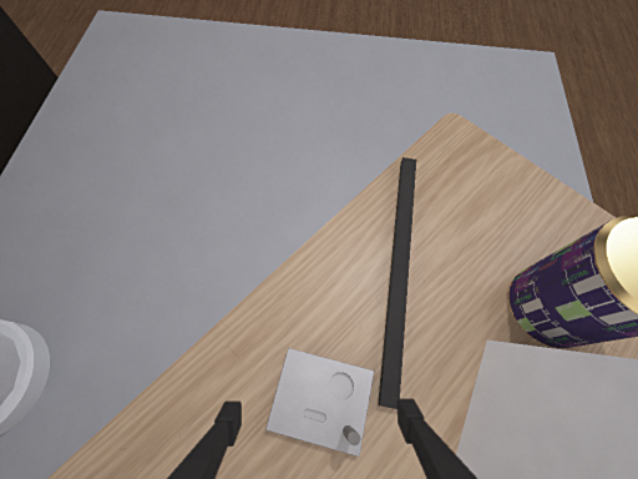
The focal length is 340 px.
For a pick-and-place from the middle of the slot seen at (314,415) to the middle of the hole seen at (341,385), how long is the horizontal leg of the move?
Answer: 1 in
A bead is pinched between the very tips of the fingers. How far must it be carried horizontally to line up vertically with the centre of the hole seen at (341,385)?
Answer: 1 in
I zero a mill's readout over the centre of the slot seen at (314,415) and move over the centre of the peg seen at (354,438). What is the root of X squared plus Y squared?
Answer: 1 in
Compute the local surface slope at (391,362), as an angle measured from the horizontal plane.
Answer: 0 deg
